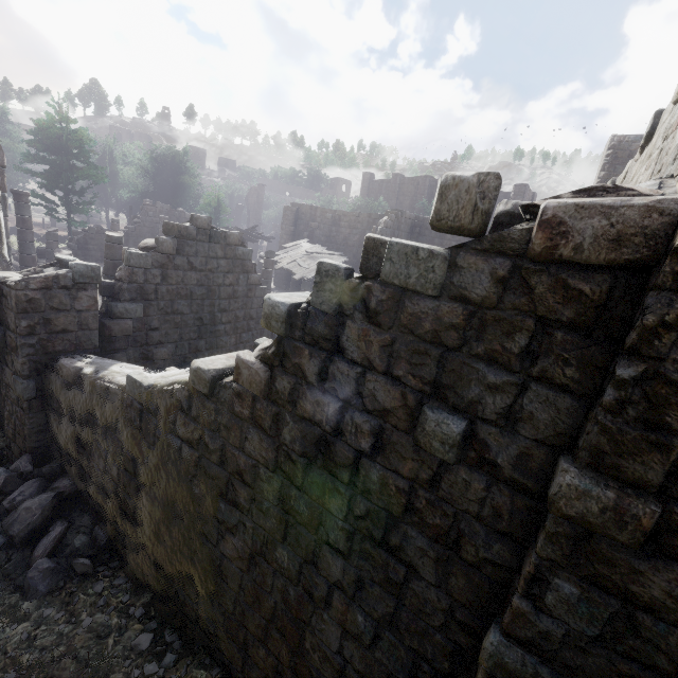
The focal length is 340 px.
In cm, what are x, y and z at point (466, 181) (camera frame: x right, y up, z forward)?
(89, 110, 236)

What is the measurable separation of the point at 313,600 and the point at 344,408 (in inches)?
95.8

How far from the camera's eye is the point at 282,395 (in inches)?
146

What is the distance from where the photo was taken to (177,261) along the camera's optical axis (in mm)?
8969

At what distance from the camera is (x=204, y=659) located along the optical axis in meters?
5.09

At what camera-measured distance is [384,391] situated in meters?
3.01

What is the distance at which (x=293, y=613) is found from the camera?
13.4 feet

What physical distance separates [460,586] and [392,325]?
228 cm

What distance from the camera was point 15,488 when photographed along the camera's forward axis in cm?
667

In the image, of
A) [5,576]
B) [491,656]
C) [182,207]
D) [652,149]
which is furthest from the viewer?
[182,207]

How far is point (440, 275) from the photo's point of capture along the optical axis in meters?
2.58

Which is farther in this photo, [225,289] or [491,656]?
[225,289]

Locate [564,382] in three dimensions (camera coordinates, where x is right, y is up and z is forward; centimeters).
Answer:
(150, -29, 226)

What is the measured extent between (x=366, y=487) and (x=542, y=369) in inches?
75.6

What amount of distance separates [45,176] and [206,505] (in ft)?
119

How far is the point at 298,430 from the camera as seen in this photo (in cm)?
365

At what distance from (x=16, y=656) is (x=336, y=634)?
470 centimetres

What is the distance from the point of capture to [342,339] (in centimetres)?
318

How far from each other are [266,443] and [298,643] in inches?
98.9

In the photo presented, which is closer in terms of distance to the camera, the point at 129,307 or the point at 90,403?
the point at 90,403

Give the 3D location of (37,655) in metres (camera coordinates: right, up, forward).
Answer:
(-4.24, -4.45, 4.77)

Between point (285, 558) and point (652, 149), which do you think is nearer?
point (285, 558)

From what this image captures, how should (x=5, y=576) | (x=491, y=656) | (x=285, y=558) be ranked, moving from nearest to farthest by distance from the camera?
1. (x=491, y=656)
2. (x=285, y=558)
3. (x=5, y=576)
